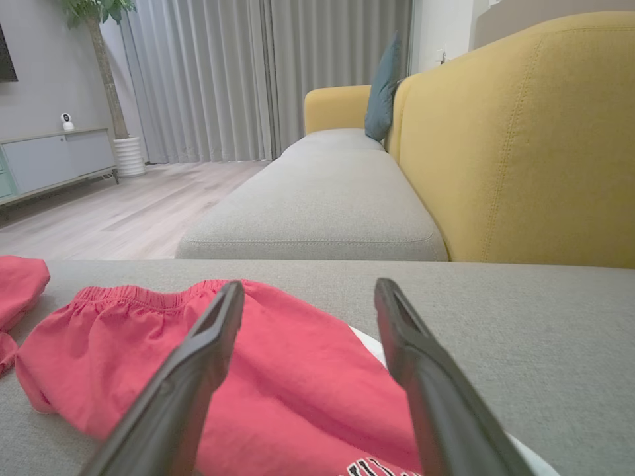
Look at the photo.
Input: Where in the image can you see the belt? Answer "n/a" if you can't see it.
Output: n/a
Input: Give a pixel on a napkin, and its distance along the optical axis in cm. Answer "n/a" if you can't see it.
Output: n/a
Input: Where in the image can you see a yellow backrest? Answer "n/a" if you can't see it.
Output: (542, 132)
